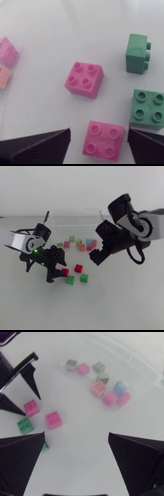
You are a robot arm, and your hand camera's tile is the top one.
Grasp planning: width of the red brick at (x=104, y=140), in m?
0.031 meters
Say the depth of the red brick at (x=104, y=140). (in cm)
11.0 centimeters
